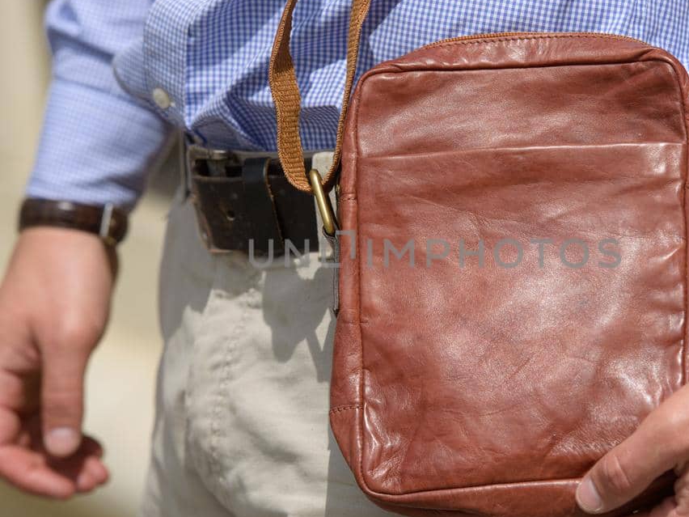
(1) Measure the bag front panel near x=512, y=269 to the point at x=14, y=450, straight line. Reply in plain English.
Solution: In the real scene, the bag front panel near x=512, y=269 and the point at x=14, y=450 are separated by 45.2 centimeters, point to point.
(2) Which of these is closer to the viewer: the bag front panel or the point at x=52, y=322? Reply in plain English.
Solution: For the bag front panel versus the point at x=52, y=322, closer to the camera is the bag front panel.
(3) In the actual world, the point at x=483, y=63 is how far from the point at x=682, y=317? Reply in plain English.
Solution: Between the point at x=483, y=63 and the point at x=682, y=317, the distance is 16.4 centimeters.
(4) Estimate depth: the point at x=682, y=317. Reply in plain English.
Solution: The camera sees the point at x=682, y=317 at a depth of 94.2 centimeters.
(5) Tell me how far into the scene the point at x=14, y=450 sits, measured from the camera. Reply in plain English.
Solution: From the lens, the point at x=14, y=450 is about 125.6 centimeters away.
